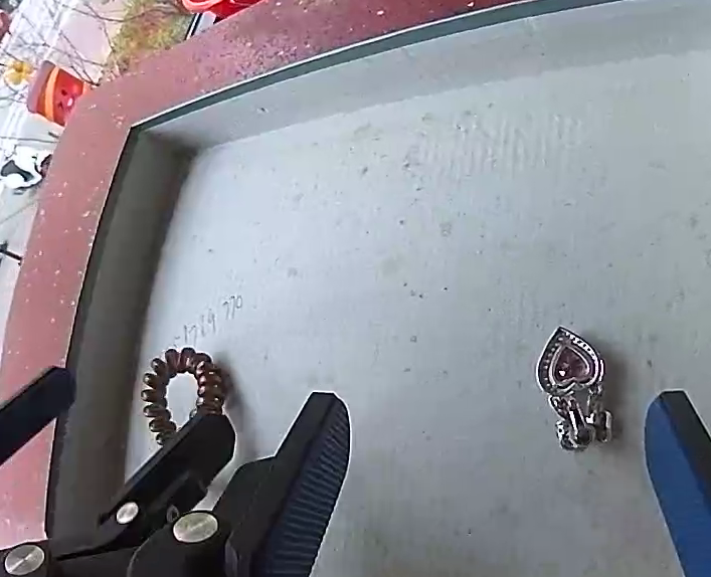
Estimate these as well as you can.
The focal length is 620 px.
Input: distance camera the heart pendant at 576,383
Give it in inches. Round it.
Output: The camera is 6 in from the heart pendant at 576,383.
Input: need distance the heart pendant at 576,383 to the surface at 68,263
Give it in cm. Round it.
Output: Best guess: 34 cm.
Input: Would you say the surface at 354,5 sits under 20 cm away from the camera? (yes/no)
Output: No
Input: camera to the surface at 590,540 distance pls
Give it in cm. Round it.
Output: 15 cm from the camera.
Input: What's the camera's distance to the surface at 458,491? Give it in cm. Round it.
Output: Roughly 17 cm.
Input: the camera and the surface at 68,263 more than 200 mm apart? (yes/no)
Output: Yes
